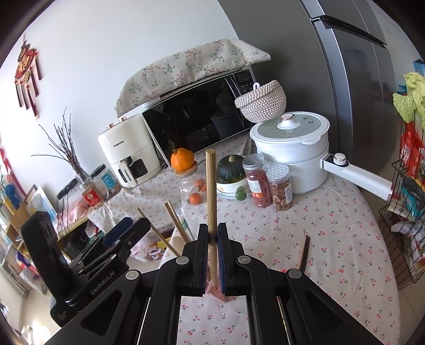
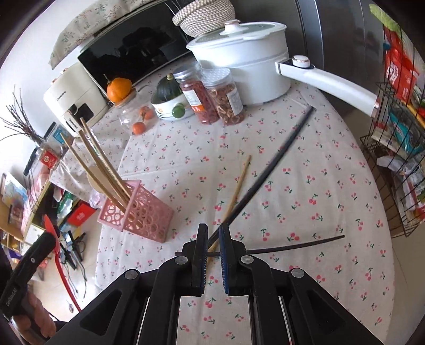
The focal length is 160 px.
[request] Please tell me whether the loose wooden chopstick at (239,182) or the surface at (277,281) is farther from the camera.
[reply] The loose wooden chopstick at (239,182).
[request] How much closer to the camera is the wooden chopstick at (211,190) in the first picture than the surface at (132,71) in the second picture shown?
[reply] 289 millimeters.
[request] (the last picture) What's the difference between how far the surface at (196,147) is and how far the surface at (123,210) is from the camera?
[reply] Around 101 millimeters.
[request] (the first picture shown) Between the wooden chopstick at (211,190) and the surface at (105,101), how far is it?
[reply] Around 937 millimeters.
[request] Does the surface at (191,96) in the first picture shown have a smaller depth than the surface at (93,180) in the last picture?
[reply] Nope.
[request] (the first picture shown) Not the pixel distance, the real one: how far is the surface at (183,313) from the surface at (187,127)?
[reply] Around 588 millimeters.
